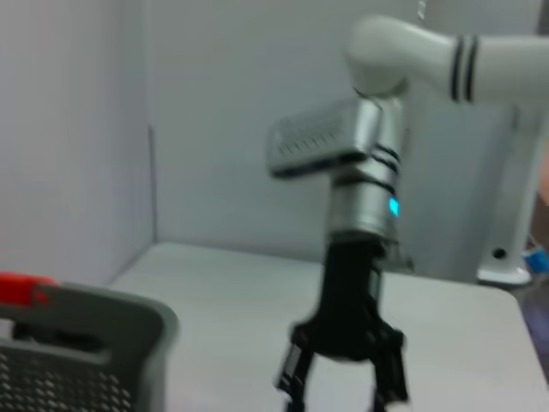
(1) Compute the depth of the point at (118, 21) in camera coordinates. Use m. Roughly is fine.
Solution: ~0.72 m
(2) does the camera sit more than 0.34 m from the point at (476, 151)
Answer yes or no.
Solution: Yes
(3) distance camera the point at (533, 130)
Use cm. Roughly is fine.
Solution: ~81 cm
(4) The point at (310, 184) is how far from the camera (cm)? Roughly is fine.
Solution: ~85 cm
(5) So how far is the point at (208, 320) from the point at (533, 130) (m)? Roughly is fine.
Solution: ~0.56 m
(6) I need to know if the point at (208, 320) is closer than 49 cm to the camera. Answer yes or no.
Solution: No
